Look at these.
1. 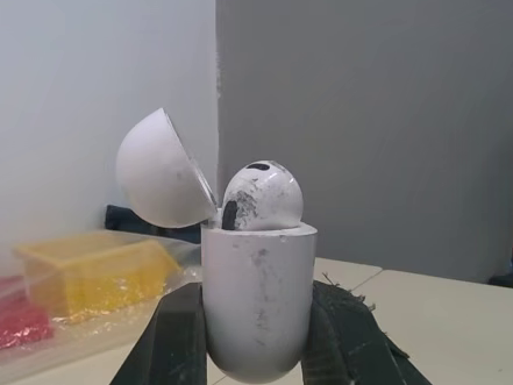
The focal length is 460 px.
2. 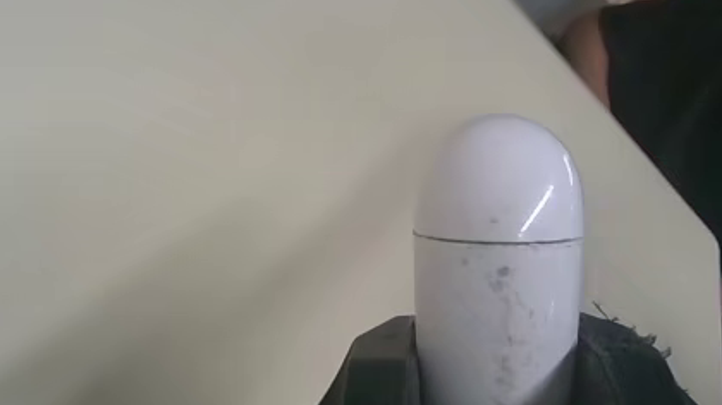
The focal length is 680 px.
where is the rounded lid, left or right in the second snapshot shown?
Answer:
right
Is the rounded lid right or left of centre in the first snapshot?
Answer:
left
